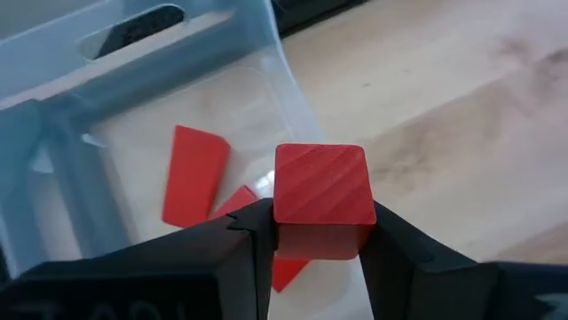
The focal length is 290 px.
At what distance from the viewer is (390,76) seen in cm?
21.0

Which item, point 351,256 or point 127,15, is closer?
point 351,256

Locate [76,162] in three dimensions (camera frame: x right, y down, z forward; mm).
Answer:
(-139, 0, 188)

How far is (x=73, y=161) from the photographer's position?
18.6cm

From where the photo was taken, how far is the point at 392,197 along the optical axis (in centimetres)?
19.5

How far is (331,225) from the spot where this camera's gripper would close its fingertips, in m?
0.026

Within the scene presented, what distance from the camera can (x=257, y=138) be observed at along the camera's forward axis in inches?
8.05

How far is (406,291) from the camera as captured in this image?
0.214 feet

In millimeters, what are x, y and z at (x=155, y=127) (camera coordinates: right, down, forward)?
(-96, -26, 208)

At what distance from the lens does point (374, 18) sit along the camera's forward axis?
0.218m

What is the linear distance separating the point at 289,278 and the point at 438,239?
4.03 inches

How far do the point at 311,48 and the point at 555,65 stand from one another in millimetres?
177

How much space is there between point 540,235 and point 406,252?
18.8 centimetres

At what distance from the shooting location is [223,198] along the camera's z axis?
0.197 meters

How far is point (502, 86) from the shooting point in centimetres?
20.6

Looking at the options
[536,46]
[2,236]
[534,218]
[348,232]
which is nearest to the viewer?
[348,232]

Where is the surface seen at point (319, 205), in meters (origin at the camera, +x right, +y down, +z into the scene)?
(0.010, 0.013, 0.087)

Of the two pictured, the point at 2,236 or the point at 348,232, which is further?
the point at 2,236

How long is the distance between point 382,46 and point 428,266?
0.193m

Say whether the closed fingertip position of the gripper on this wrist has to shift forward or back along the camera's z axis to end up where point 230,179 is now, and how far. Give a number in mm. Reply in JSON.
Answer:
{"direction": "forward", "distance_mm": 90}

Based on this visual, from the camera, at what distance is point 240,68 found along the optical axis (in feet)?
0.701

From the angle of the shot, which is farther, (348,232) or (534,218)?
(534,218)

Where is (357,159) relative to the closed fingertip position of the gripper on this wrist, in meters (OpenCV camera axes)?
(0.013, -0.020, -0.014)

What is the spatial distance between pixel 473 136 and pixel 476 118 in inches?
0.53

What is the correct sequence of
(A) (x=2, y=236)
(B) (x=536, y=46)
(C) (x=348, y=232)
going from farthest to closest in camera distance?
(B) (x=536, y=46) → (A) (x=2, y=236) → (C) (x=348, y=232)

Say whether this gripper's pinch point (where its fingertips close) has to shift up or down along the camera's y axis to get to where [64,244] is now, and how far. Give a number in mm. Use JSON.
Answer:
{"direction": "down", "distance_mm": 32}

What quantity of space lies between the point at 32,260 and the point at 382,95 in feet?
0.812
